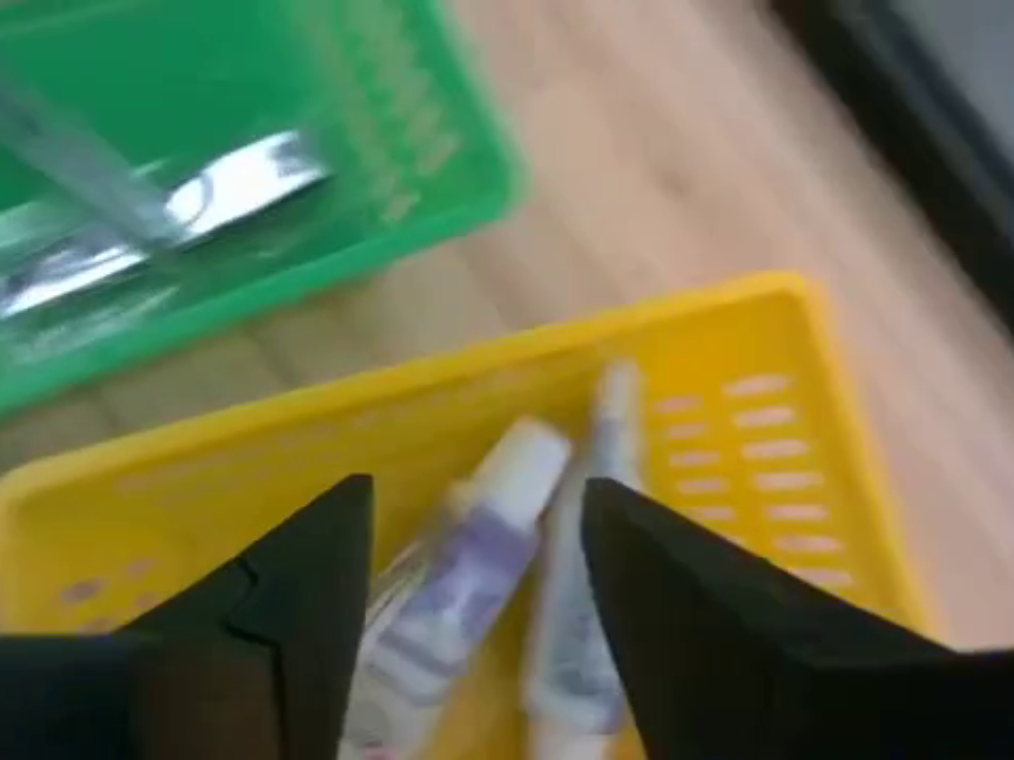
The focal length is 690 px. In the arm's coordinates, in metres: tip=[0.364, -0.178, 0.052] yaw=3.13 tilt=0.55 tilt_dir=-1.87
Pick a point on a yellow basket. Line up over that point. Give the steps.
Yellow basket: at (389, 402)
Where the gripper would land: (442, 498)
Gap right in the image: about -0.016 m
Gap up in the image: about 0.016 m
Image right, in the arm's axes = (cos(yaw), sin(yaw)) = (cos(3.13), sin(3.13)) = (-1.000, 0.012)
Image up, in the arm's axes = (-sin(yaw), cos(yaw)) = (-0.012, -1.000)
Move = gap right * image right + gap up * image up = -0.016 * (-1.000, 0.012) + 0.016 * (-0.012, -1.000) = (0.016, -0.016) m
Goal = tip + move = (0.364, -0.178) + (0.016, -0.016) = (0.380, -0.194) m
Length of the move = sqrt(0.016^2 + (-0.016)^2) = 0.023 m
Lined up already (within 0.02 m)? 0.023 >= 0.02, so no
